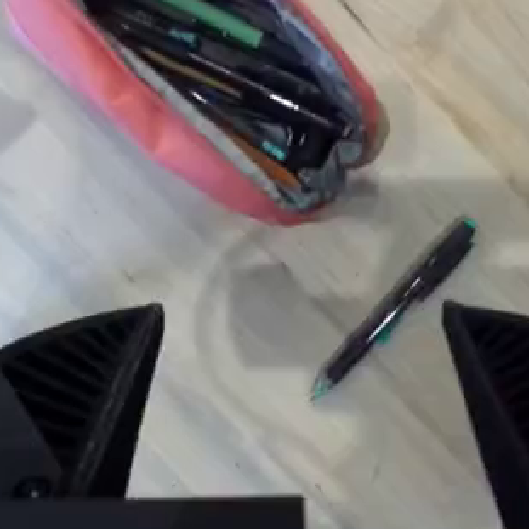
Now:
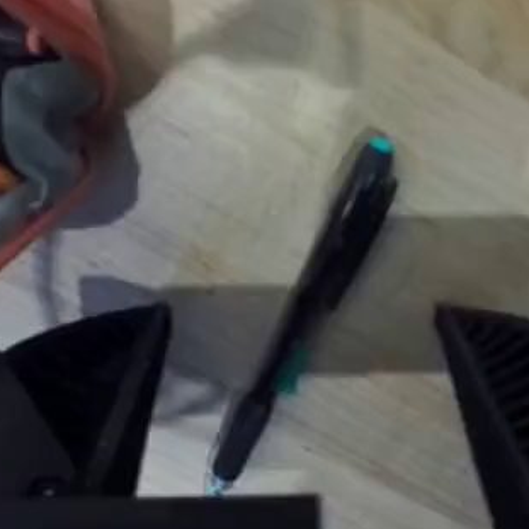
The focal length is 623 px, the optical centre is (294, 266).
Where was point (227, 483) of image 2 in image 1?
[327, 389]
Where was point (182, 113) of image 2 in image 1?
[377, 181]
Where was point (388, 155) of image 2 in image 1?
[472, 229]
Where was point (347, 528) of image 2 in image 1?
[385, 438]
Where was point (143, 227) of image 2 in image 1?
[335, 231]
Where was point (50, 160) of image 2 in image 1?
[332, 183]
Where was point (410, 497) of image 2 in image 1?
[427, 428]
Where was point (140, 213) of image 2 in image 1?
[336, 223]
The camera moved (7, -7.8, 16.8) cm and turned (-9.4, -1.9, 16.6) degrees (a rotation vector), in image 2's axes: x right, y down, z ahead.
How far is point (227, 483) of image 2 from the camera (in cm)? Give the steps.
Match in image 1: (327, 389)
Lens distortion: small
Corrected for the turn = (327, 389) rotated by (9.4, 1.9, -16.6) degrees = (366, 270)
Shift in y = 270 - 483 = -213 px
Pixels from centre = 270 - 266 = 4 px
Depth = (focal length × move down - pixels from centre × move ahead) / shift = (623 × (-7.8) - 4 × 16.8) / (-213) = (-4859.4 - 67.2) / (-213) = -4926.6 / (-213) = 23.1 cm
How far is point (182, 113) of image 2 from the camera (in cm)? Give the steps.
Match in image 1: (377, 181)
Lens distortion: small
Corrected for the turn = (377, 181) rotated by (9.4, 1.9, -16.6) degrees = (357, 50)
Shift in x = 357 - 182 = 175 px
Pixels from centre = 357 - 294 = 63 px
Depth = (focal length × move right - pixels from centre × move ahead) / shift = (623 × 7 - 63 × 16.8) / 175 = (4361 - 1058.4) / 175 = 3302.6 / 175 = 18.9 cm
